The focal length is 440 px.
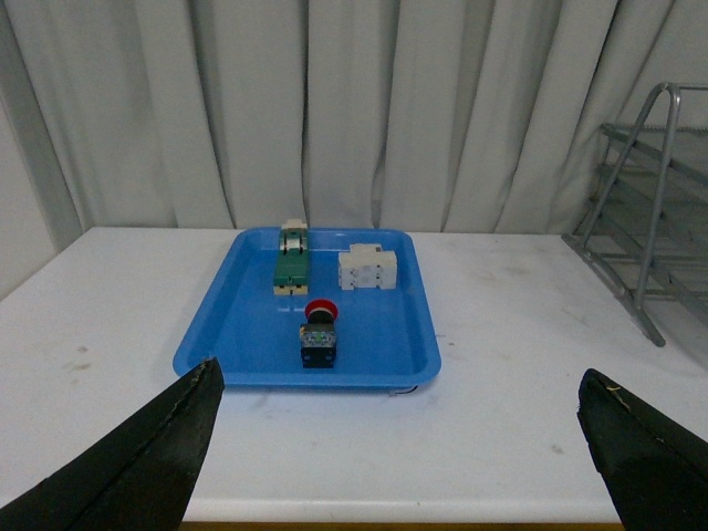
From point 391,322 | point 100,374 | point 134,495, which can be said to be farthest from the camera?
point 391,322

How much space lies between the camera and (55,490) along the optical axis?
0.063 m

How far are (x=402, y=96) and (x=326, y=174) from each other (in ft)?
0.518

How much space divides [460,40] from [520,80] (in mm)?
109

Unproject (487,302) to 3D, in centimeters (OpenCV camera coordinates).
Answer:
(18.0, 4.1, 59.4)

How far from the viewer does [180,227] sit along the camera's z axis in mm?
724

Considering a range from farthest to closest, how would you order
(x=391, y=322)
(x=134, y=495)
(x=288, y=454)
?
(x=391, y=322)
(x=288, y=454)
(x=134, y=495)

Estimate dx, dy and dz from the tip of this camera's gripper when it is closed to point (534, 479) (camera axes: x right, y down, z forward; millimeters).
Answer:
(144, 154, 268)

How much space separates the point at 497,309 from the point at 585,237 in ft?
0.789

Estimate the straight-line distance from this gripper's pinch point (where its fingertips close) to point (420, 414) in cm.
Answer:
35.0

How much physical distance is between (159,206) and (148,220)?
0.036 m

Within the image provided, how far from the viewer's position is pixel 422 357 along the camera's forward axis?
0.461 metres

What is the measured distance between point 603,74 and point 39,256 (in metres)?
0.855

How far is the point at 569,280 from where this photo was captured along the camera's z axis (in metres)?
0.646

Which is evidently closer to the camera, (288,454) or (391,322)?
(288,454)

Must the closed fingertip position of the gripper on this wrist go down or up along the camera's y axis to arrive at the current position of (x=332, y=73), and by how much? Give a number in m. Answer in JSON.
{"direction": "up", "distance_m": 0.293}

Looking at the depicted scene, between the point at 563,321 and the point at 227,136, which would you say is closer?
the point at 563,321

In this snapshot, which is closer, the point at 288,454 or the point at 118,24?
the point at 288,454

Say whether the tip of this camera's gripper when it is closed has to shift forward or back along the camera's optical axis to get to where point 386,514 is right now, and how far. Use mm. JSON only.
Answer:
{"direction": "forward", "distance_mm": 243}

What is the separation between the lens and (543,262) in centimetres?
69.4

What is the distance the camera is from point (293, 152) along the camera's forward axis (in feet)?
2.186

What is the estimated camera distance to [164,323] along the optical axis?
53.5cm

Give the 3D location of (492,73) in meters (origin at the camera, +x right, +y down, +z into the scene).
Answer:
(0.192, -0.274, 0.606)

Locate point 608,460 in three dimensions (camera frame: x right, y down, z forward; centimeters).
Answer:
(5.1, 3.8, 8.7)

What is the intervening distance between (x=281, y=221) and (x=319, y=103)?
199mm

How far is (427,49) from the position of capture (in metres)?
0.587

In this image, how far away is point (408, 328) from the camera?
529 mm
